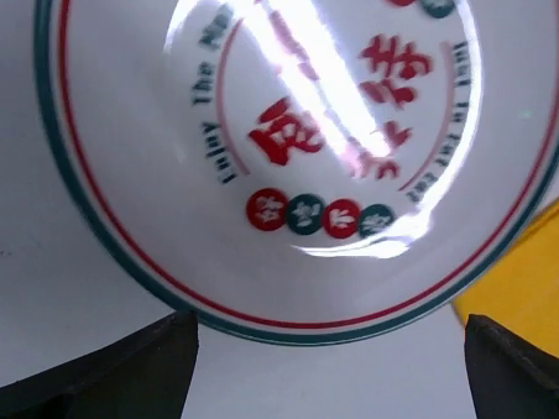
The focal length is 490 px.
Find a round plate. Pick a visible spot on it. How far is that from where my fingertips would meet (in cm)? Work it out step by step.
Where the fingertips would meet: at (328, 325), depth ~ 14.9 cm
Round plate: at (303, 151), depth ~ 19.8 cm
Ahead = object depth - fingertip depth = 19.8 - 14.9 = 4.9 cm
Right of the fingertips ~ -1.2 cm
Down from the fingertips ~ -6.5 cm
Straight-line distance = sqrt(ahead**2 + right**2 + down**2) = sqrt(4.9**2 + (-1.2)**2 + (-6.5)**2) = 8.2 cm
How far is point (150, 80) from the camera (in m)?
0.17
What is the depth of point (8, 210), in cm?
17.6
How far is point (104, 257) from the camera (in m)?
0.19
